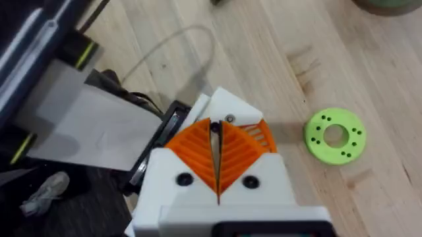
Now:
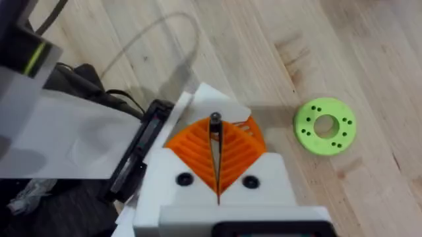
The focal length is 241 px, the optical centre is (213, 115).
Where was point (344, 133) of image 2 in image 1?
[354, 143]
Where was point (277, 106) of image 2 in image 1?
[288, 115]
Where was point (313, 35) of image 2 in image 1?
[324, 49]
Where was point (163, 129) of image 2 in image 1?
[181, 127]
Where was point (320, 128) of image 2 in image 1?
[329, 137]
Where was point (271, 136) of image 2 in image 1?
[282, 144]
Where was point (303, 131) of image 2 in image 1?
[313, 139]
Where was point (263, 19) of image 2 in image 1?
[276, 32]
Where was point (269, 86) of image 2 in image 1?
[280, 95]
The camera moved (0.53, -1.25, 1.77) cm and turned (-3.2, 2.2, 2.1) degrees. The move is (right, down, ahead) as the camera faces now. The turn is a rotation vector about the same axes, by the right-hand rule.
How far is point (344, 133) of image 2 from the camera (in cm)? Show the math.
Same point in image 1: (354, 143)
Lens distortion: small
Without the rotation = (354, 143) rotated by (3.2, -2.2, -2.1) degrees = (342, 124)
Parallax in y = 124 − 133 = -9 px, too small to triangulate
Depth ≈ 36.7 cm
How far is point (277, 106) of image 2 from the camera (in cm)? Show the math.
Same point in image 1: (288, 115)
Lens distortion: small
Without the rotation = (288, 115) rotated by (3.2, -2.2, -2.1) degrees = (278, 99)
Parallax in y = 99 − 106 = -7 px, too small to triangulate
Depth ≈ 38.8 cm
